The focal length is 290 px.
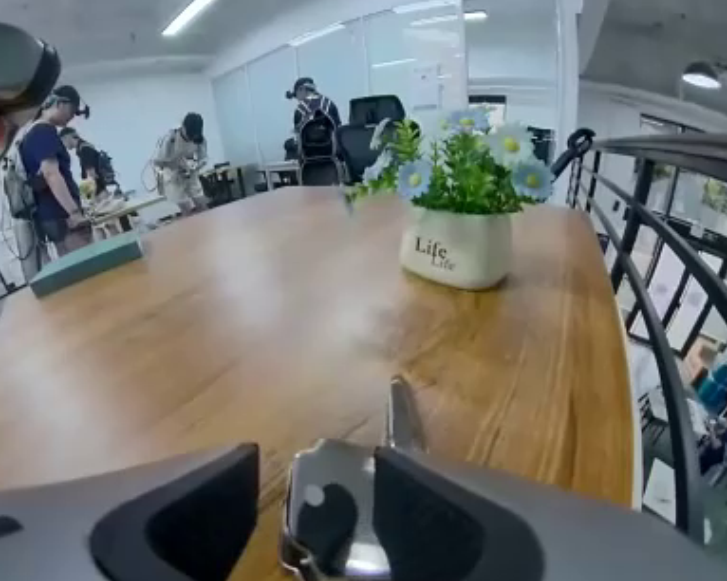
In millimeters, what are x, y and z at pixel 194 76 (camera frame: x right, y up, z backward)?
(-2727, 3751, -3716)

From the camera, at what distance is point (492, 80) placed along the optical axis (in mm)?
3762

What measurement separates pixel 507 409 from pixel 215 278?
1.192 feet

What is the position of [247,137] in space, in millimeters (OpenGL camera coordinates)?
(-1763, 2471, -3998)

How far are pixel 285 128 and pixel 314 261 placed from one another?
4070mm

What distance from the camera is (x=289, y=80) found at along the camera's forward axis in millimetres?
3284

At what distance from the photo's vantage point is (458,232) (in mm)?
273

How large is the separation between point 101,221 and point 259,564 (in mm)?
2356

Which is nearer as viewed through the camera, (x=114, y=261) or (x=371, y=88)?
(x=114, y=261)

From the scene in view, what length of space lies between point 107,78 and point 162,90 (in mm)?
932

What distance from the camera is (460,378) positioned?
19.0cm

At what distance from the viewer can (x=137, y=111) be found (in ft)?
10.798

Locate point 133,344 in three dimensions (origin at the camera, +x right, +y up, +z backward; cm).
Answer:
(-23.4, -5.4, -23.1)

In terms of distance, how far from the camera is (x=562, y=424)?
0.150m

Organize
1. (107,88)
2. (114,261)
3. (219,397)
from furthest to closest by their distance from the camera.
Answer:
(107,88) → (114,261) → (219,397)

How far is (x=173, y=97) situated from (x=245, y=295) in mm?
5510

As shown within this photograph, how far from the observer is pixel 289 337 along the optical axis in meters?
0.237

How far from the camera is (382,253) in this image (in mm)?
391

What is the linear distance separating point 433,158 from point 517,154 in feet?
0.247

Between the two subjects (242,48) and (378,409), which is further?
(242,48)

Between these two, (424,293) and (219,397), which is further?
(424,293)

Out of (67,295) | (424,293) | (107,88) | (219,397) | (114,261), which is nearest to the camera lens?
(219,397)

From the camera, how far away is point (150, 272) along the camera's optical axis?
15.83 inches
